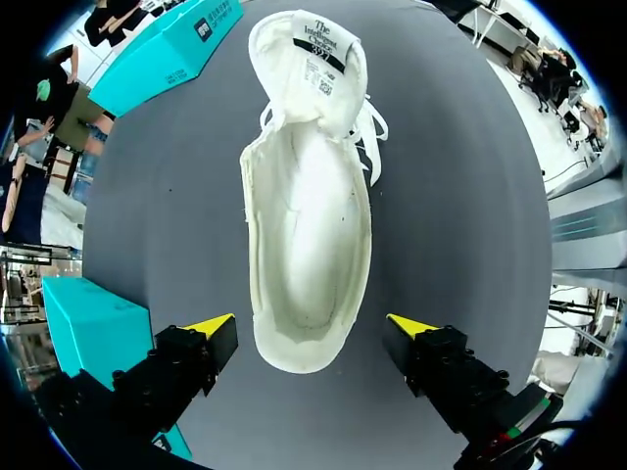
In camera coordinates, pixel column 313, row 90 has a depth of 10.7 centimeters.
Straight-line distance, pixel column 285, row 118 to pixel column 189, row 341: 13.6 centimeters.
Looking through the camera, pixel column 400, row 331 is about 8.7 centimeters away.
Along the camera's viewing axis, pixel column 189, row 341 is 6.0 centimeters out.
The image puts pixel column 285, row 118 at a depth of 12.1 centimeters.
